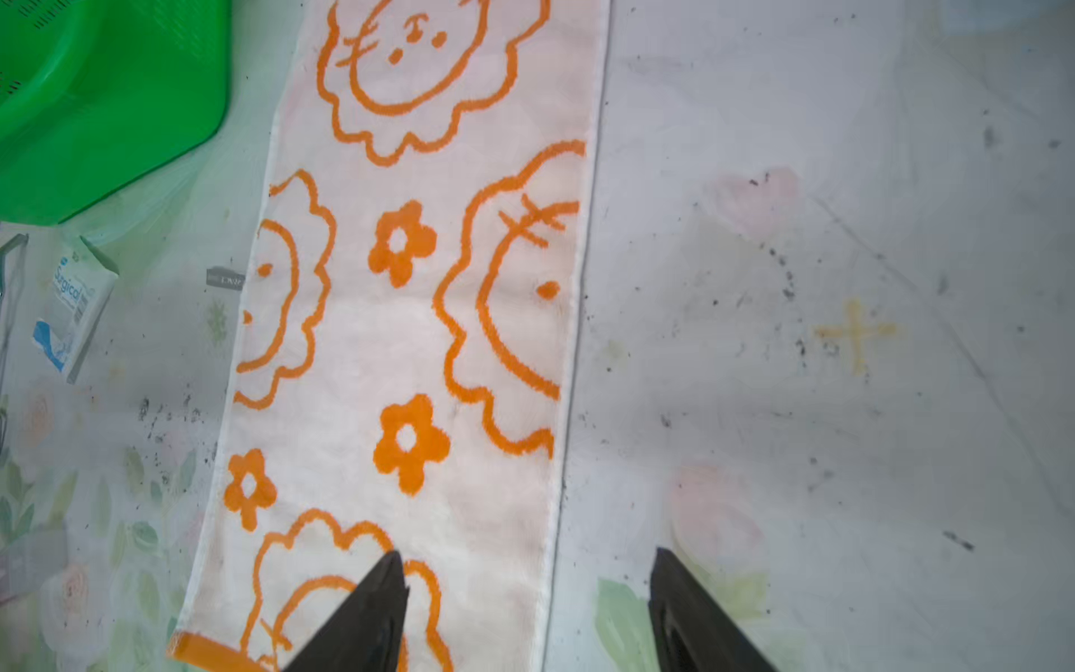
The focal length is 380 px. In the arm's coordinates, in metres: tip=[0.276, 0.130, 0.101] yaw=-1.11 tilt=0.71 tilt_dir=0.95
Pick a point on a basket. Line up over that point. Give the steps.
Basket: pixel (113, 71)
Spot straight below the gripper: (595, 496)
Gap right in the image: about -0.299 m
Gap up in the image: about 0.251 m
Image right, in the arm's axes = (cos(yaw), sin(yaw)) = (cos(-1.11), sin(-1.11)) = (0.445, -0.896)
Image up, in the arm's axes = (-sin(yaw), cos(yaw)) = (0.896, 0.445)
Move = gap right * image right + gap up * image up = -0.299 * (0.445, -0.896) + 0.251 * (0.896, 0.445) = (0.092, 0.380) m
Target = tip + move = (0.276, 0.130) + (0.092, 0.380) = (0.368, 0.510) m
Length of the move = sqrt(0.092^2 + 0.380^2) = 0.391 m
Lined up before the move (within 0.02 m)? 0.391 >= 0.02, so no
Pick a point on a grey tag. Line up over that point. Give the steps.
Grey tag: pixel (221, 276)
Spot straight below the gripper: (595, 496)
Gap right in the image: about -0.291 m
Gap up in the image: about 0.139 m
Image right, in the arm's axes = (cos(yaw), sin(yaw)) = (cos(-1.11), sin(-1.11)) = (0.445, -0.896)
Image up, in the arm's axes = (-sin(yaw), cos(yaw)) = (0.896, 0.445)
Move = gap right * image right + gap up * image up = -0.291 * (0.445, -0.896) + 0.139 * (0.896, 0.445) = (-0.005, 0.323) m
Target = tip + move = (0.276, 0.130) + (-0.005, 0.323) = (0.271, 0.453) m
Length of the move = sqrt((-0.005)^2 + 0.323^2) = 0.323 m
Lined up before the move (within 0.02 m)? 0.323 >= 0.02, so no
